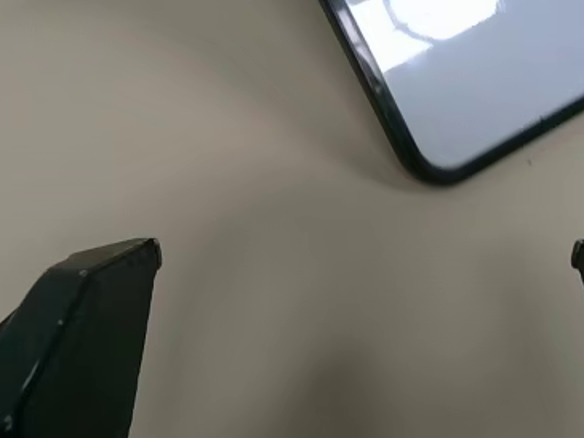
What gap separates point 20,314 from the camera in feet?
0.23

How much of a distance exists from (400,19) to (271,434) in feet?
0.32

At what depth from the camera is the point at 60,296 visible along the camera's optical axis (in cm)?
7.2

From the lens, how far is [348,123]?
16.3cm

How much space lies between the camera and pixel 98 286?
0.08m

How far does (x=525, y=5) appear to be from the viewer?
0.15m

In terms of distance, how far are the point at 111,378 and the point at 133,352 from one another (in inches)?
0.41

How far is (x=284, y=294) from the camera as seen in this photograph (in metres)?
0.13

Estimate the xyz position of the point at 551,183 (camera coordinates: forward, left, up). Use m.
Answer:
(0.152, -0.064, 0.009)

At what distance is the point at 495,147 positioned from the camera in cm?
14.9

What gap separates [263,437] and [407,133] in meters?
0.07

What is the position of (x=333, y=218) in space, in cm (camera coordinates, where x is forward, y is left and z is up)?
(14.7, -1.0, 0.0)

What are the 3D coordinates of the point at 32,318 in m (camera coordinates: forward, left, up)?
(0.069, 0.028, -0.011)

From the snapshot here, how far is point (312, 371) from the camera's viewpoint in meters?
0.12

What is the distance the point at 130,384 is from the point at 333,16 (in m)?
0.10

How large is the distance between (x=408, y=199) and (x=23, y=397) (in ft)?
0.35

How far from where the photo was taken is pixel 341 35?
145 mm
